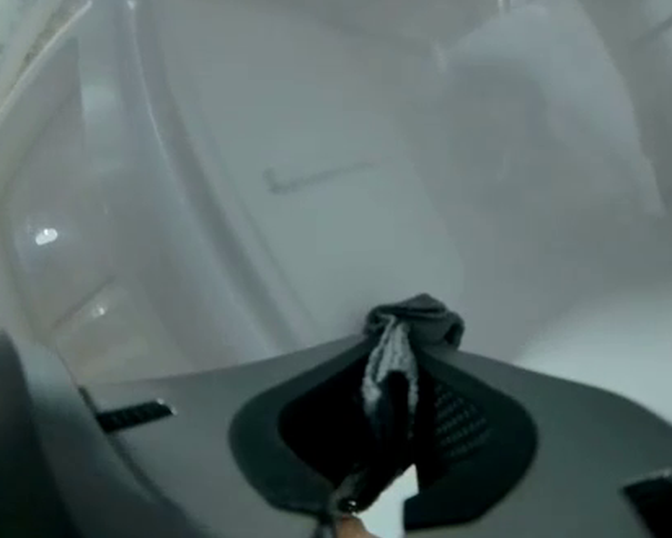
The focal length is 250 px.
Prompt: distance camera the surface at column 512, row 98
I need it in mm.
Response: Roughly 118 millimetres.

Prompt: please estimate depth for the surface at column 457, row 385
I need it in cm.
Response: The surface at column 457, row 385 sits about 7.0 centimetres away.

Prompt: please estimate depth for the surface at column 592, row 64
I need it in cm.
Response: It's 7.1 centimetres away.

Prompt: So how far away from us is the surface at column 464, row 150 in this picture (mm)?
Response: It's roughly 157 millimetres from the lens.

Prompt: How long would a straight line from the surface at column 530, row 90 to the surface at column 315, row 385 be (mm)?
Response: 215 millimetres or so.

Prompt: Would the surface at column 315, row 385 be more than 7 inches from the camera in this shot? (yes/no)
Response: No.

